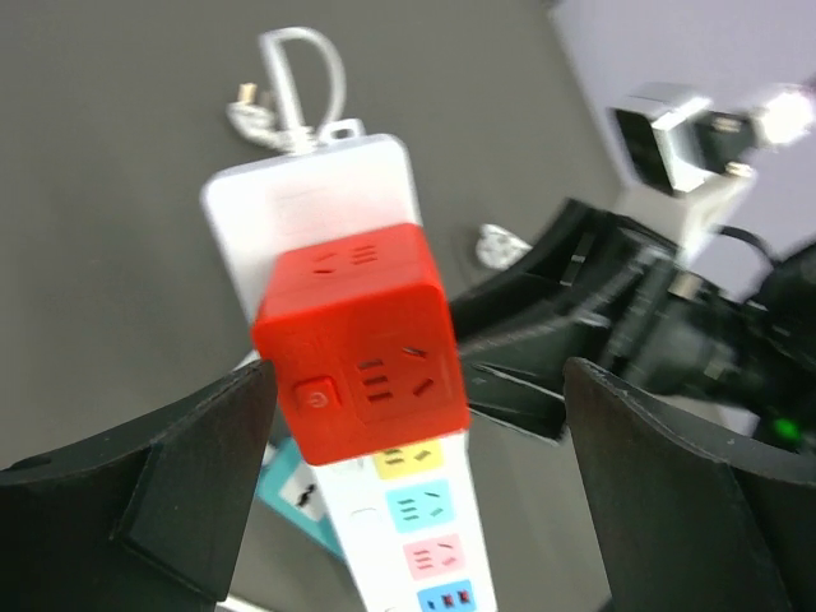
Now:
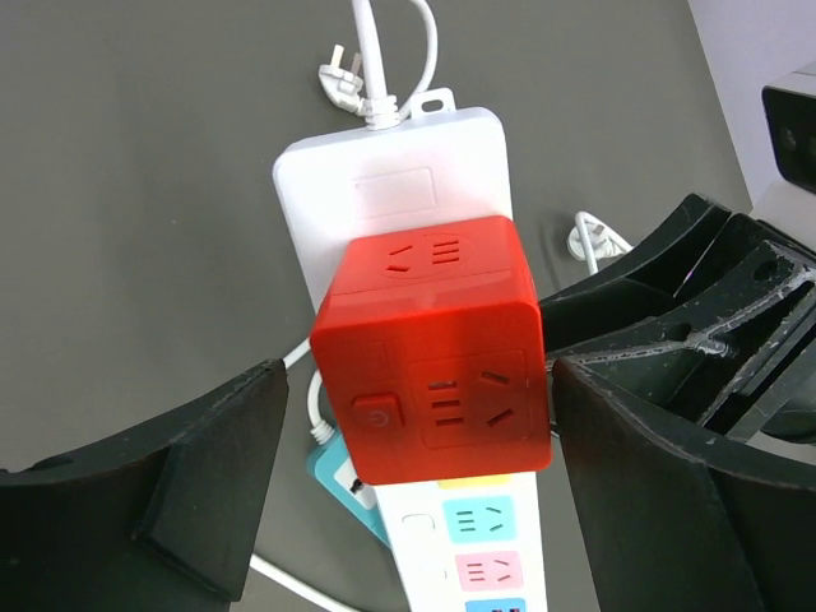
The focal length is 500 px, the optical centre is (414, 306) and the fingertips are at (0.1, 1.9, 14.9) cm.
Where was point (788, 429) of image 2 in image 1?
[666, 385]
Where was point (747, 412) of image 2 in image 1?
[626, 371]
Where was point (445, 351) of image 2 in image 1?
[370, 334]
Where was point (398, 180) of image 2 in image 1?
[318, 198]
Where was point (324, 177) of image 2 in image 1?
[251, 200]
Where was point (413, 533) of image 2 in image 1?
[362, 528]
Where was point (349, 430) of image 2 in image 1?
[293, 415]
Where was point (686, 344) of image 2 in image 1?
[572, 319]
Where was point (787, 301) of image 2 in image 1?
[644, 275]
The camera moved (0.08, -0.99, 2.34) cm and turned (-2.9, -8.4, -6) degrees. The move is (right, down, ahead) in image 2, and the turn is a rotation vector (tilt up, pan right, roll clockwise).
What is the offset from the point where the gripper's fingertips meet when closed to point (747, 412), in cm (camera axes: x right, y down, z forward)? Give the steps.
Same point in image 1: (626, 371)
Lens distortion: small
Corrected for the turn = (626, 371) rotated by (2.9, 8.4, 6) degrees = (709, 377)
Disparity in x = 709 - 747 = -38 px
Pixels from centre = 709 - 414 = 295 px
Depth = (focal length * move right - pixels from centre * move ahead) / disparity = (500 * 0.08 - 295 * 2.34) / (-38) = (40 - 690.3) / (-38) = -650.3 / (-38) = 17.1 cm
Right of the camera ~ 11.6 cm
Down from the camera ~ 3.7 cm
From the fingertips = (right, down, depth) - fingertips = (11.6, 3.7, 17.1) - (0.1, 1.9, 14.9) = (11.5, 1.8, 2.2) cm
If I closed now, would that point be between the fingertips? no
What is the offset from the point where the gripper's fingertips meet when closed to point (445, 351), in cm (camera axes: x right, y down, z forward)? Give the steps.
Same point in image 1: (370, 334)
Lens distortion: small
Corrected for the turn = (370, 334) rotated by (2.9, 8.4, 6) degrees = (442, 308)
Disparity in y = 308 - 351 = -43 px
Pixels from centre = 308 - 306 = 2 px
Depth = (focal length * move down - pixels from centre * move ahead) / disparity = (500 * (-0.99) - 2 * 2.34) / (-43) = (-495 - 4.68) / (-43) = -499.68 / (-43) = 11.6 cm
Right of the camera = (x - centre x) * depth / focal length = (445 - 414) * 11.6 / 500 = 0.7 cm
Down from the camera = (y - centre y) * depth / focal length = (351 - 306) * 11.6 / 500 = 1.0 cm
From the fingertips = (right, down, depth) - fingertips = (0.7, 1.0, 11.6) - (0.1, 1.9, 14.9) = (0.6, -0.9, -3.3) cm
If I closed now, would that point be between the fingertips? no
